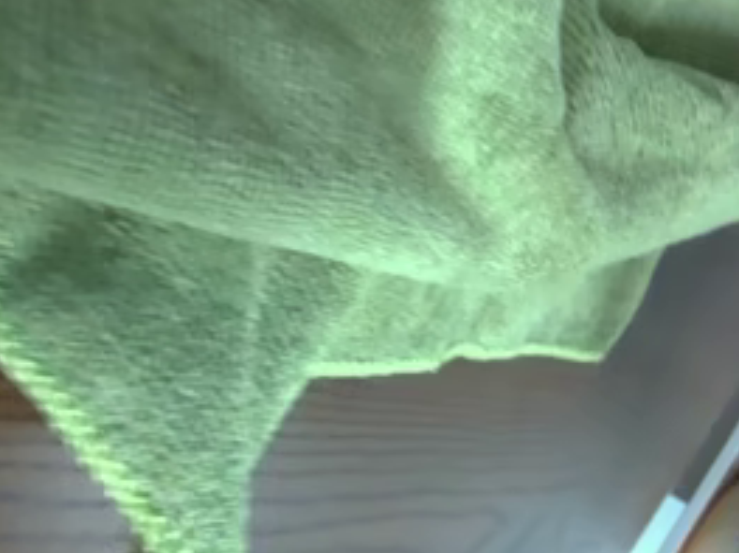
Please determine how far apart the spot at pixel 731,315 and the spot at pixel 726,290 are. Give it in cm. Round it.
9 cm
From where this photo was taken, how far away is the spot at pixel 127,444 in cm? Round it.
11 cm
Find the distance between the spot at pixel 363,369 and the camera. Give it in cm. Round it.
19 cm
Let me know the depth of the spot at pixel 66,394. Give it in cm. Round it.
11 cm
